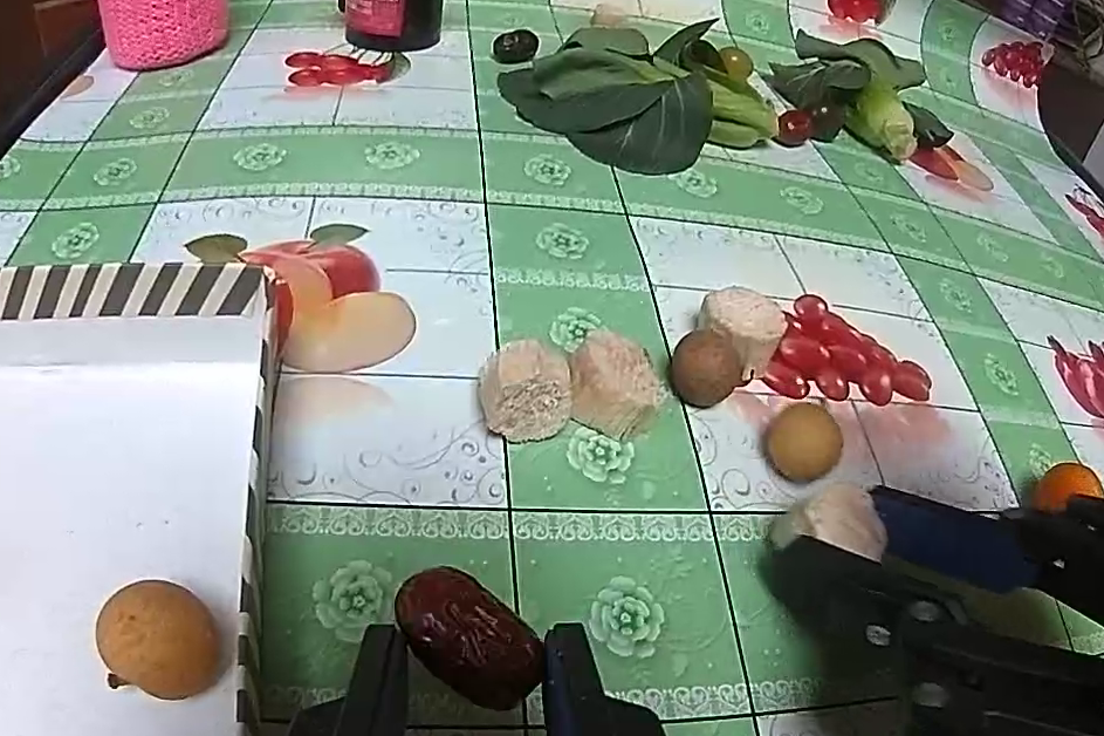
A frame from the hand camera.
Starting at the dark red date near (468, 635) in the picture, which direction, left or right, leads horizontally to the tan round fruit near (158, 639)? Left
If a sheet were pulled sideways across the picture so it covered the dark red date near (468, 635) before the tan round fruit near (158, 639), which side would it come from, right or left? Right
